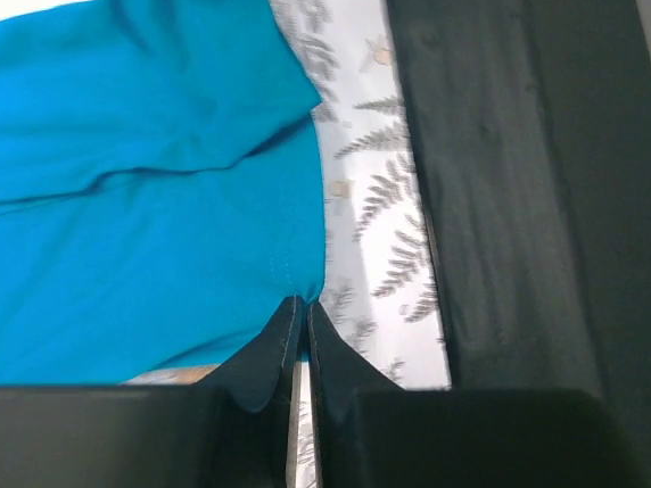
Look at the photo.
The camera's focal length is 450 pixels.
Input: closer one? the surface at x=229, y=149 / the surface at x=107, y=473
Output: surface at x=107, y=473
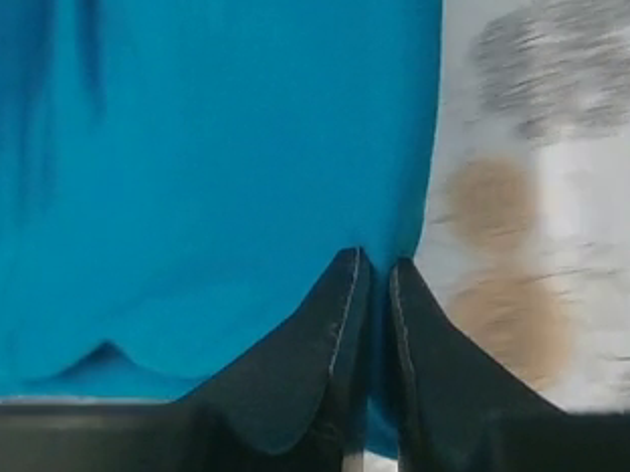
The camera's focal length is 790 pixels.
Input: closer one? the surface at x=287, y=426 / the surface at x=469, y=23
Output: surface at x=287, y=426
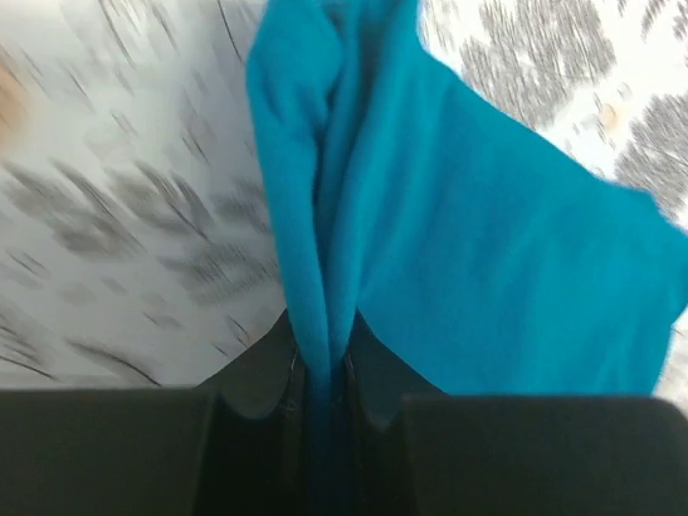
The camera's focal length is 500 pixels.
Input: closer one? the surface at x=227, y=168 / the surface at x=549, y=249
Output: surface at x=227, y=168
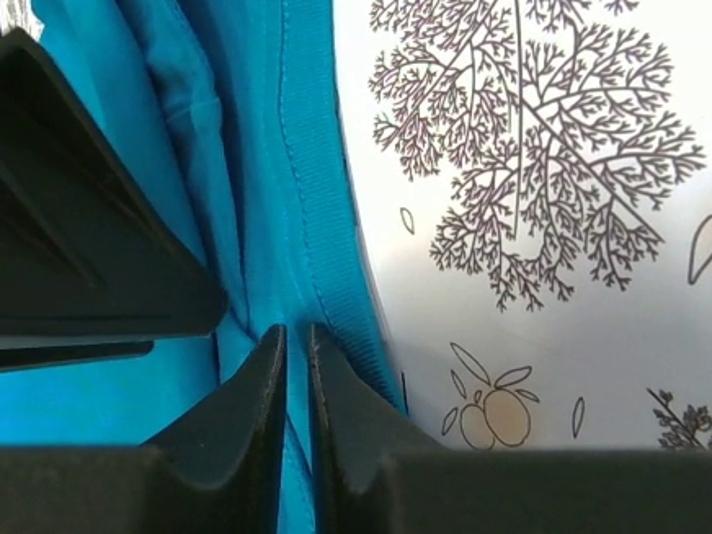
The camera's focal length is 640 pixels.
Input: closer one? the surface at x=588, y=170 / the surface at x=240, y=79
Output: surface at x=588, y=170
